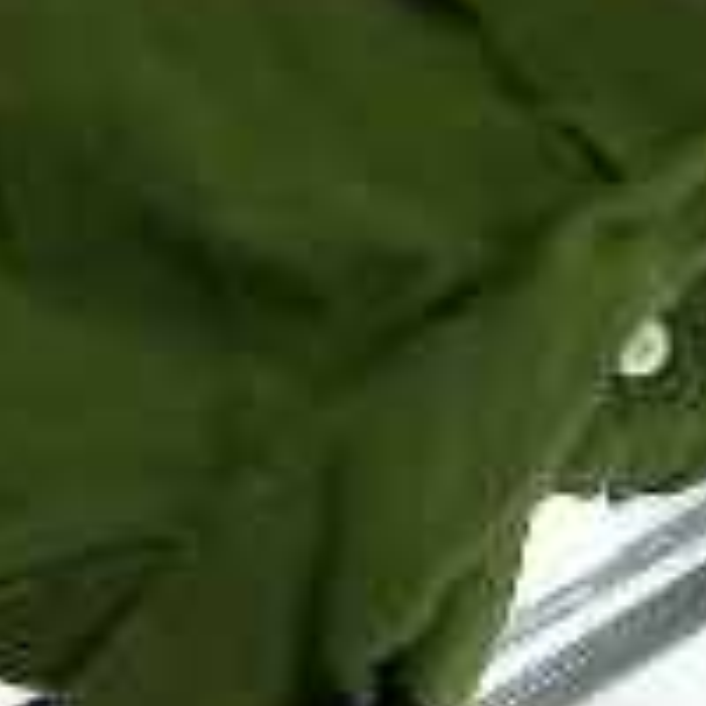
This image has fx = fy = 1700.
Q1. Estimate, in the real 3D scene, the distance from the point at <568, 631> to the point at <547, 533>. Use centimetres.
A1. 3 cm

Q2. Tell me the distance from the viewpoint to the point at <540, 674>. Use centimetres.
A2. 42 cm

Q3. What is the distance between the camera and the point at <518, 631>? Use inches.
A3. 16 in

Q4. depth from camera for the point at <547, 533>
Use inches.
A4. 16 in

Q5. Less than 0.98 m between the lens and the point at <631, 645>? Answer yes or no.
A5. yes

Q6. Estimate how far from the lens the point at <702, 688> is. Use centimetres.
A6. 44 cm

